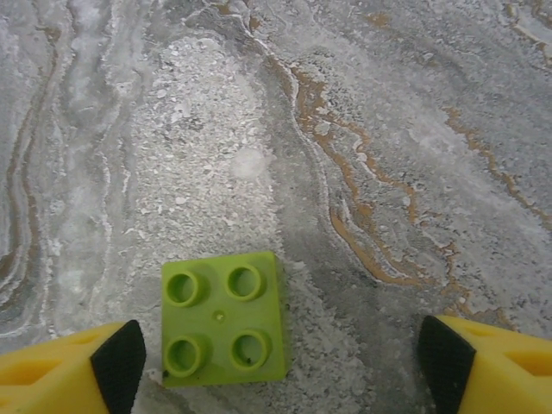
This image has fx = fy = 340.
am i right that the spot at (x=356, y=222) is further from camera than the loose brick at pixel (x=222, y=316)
yes
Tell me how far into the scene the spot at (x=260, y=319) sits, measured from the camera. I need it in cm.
Measured from the camera, the spot at (x=260, y=319) is 8.4 centimeters away.
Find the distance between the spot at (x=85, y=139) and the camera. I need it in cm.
The distance between the lens and the spot at (x=85, y=139) is 13.1 centimeters.
